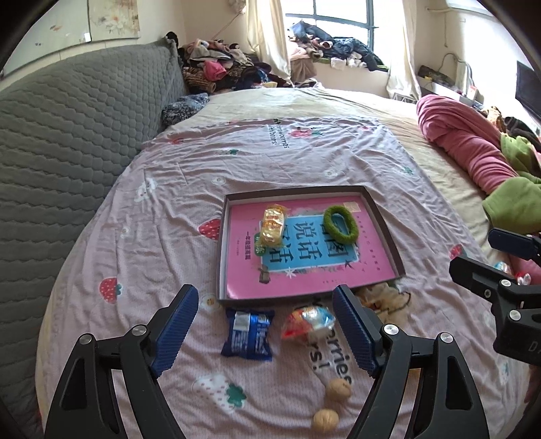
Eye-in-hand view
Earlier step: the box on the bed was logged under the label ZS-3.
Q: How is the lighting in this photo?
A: The room is brightly lit, with daylight coming in through the window at the back.
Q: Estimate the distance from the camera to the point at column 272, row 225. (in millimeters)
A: 381 millimetres
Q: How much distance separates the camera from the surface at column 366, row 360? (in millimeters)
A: 67 millimetres
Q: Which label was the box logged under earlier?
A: ZS-3
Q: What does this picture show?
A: It shows a bedroom where black gripper arms are held over a bed with an open box and some small items on a strawberry-print sheet.
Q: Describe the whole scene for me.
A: A bed with a pale strawberry-print sheet fills most of the view, with a shallow pink and blue box in the middle holding a green ring and a small tan item. Several small items, including a dark blue packet, lie on the sheet in front of the box, and black gripper parts reach in from the bottom and right edges. Behind the bed are piles of clothes, a window with light curtains, and a grey padded headboard on the left.
